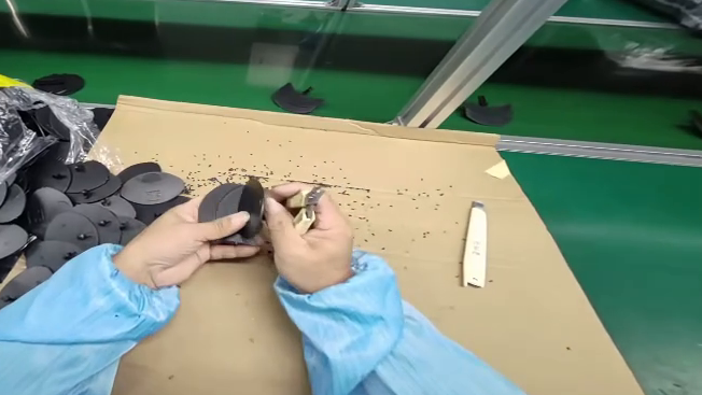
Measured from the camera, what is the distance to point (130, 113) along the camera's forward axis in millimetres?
396

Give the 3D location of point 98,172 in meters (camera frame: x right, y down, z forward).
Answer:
(-0.283, -0.027, 0.330)

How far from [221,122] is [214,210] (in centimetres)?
20.9

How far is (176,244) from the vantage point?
268mm

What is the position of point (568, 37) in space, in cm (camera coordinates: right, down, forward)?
(119.5, -124.1, 236.9)

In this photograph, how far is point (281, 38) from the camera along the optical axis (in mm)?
1383

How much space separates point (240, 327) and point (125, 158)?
0.917 ft

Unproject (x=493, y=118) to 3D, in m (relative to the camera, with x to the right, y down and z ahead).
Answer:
(0.221, -0.176, 0.664)

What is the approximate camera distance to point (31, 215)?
10.98 inches

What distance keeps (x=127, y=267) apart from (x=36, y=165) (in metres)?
0.221

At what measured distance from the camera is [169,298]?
280 mm

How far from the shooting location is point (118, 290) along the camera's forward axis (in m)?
0.226

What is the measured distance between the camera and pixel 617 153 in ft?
1.989

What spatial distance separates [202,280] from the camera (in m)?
0.337

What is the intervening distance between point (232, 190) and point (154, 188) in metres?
0.108

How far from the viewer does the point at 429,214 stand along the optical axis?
1.605 feet

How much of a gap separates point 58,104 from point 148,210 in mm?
219
